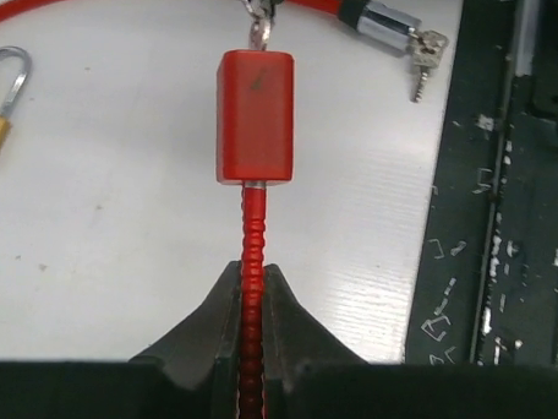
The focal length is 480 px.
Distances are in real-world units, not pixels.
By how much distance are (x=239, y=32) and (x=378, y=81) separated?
0.401ft

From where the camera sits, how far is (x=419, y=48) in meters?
0.344

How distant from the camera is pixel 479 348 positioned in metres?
0.295

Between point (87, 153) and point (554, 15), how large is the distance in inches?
14.36

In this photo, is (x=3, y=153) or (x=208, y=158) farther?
(x=3, y=153)

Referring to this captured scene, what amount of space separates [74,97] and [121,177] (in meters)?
0.091

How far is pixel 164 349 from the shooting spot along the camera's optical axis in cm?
8.1

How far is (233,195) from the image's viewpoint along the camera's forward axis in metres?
0.347

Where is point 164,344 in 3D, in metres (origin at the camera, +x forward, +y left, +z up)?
(0.084, 0.020, -0.024)

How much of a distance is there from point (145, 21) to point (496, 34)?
0.289 meters

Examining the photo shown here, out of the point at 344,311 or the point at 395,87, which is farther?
the point at 395,87

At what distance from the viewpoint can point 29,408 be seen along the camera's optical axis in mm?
31

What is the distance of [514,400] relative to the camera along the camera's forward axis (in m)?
0.033

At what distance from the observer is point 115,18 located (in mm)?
414

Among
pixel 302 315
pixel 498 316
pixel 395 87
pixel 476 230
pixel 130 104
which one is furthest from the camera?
pixel 130 104

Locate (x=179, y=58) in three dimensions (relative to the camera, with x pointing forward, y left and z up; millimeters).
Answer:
(391, 83, 125)

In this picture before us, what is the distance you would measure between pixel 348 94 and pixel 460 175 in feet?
0.330

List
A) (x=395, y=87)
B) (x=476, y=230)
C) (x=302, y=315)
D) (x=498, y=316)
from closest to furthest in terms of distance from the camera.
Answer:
(x=302, y=315)
(x=498, y=316)
(x=476, y=230)
(x=395, y=87)

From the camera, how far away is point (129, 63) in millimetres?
398

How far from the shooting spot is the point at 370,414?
0.032 metres

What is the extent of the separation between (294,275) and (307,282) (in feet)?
0.034

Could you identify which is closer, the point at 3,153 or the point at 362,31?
the point at 362,31

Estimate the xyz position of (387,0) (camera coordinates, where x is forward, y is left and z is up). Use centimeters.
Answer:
(37.8, -8.5, 16.5)
